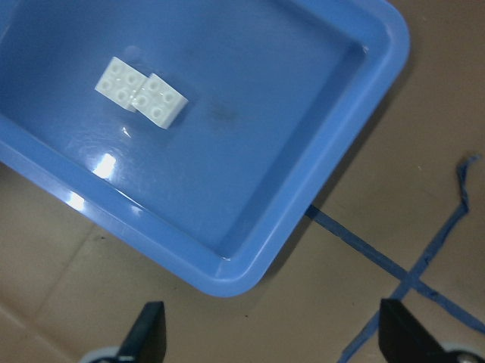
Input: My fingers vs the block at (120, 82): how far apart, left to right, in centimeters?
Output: From here, 11.5 cm to the left.
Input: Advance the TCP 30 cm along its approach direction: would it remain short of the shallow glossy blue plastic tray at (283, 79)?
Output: No
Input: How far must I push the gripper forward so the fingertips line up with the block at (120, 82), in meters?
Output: 0.146 m ahead.
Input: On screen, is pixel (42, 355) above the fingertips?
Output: No.
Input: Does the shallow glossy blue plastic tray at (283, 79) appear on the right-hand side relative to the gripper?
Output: Yes
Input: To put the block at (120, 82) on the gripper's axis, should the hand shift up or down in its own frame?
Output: To aim directly at the block at (120, 82), the end effector must shift, in its own frame, up.
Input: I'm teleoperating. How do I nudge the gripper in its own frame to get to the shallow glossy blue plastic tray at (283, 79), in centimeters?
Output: Shift 2.1 cm to the right, 12.8 cm up and 15.5 cm forward.
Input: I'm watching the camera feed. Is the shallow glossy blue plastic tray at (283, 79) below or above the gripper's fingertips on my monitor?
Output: In the picture, the shallow glossy blue plastic tray at (283, 79) is above the gripper's fingertips.
